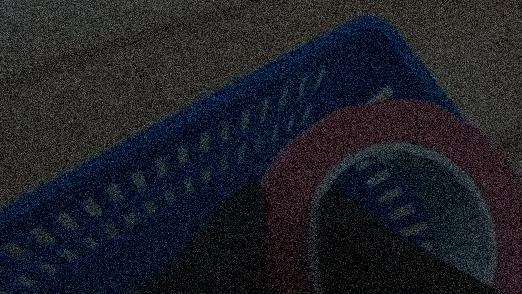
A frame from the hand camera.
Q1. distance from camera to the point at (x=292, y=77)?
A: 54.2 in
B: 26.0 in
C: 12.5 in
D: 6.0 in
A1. D

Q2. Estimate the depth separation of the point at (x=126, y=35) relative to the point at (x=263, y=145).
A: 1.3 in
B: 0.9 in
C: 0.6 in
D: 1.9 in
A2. A

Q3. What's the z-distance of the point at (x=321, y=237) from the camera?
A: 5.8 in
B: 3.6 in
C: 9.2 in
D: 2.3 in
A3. B

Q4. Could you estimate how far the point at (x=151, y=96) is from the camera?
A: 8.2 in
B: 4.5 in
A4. A

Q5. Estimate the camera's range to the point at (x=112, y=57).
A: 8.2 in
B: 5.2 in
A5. A

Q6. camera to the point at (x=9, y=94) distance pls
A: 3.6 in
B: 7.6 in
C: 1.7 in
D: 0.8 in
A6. B

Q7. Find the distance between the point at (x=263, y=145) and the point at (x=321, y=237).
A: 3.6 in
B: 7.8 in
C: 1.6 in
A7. A

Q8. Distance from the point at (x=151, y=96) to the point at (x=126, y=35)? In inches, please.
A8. 1.3 in

